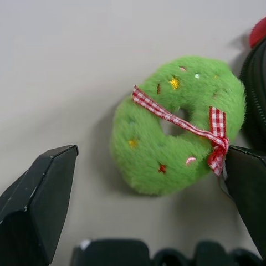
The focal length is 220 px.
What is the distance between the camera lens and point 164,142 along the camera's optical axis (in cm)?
9.6

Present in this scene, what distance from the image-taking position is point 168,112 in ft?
0.331

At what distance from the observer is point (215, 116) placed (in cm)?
10.0

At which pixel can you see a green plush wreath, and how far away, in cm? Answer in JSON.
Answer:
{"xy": [177, 124], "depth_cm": 9.9}

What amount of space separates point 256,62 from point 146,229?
0.105 metres

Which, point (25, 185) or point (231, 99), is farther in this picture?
point (231, 99)

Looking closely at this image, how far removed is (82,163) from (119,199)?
0.026m

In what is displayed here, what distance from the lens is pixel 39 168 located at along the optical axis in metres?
0.071

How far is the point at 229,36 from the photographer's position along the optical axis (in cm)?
15.3

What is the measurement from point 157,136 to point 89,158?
0.037m

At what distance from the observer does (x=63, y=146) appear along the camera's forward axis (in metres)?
0.102

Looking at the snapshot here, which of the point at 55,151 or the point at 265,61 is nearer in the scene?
the point at 55,151

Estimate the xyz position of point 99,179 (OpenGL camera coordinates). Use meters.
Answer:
(-0.016, -0.023, -0.105)

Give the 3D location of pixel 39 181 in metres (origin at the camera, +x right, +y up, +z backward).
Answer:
(-0.028, -0.015, -0.066)

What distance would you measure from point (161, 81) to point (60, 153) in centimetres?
5.8

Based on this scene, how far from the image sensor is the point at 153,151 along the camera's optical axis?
3.68 inches

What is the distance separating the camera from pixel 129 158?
94mm

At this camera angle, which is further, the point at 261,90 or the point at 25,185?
the point at 261,90
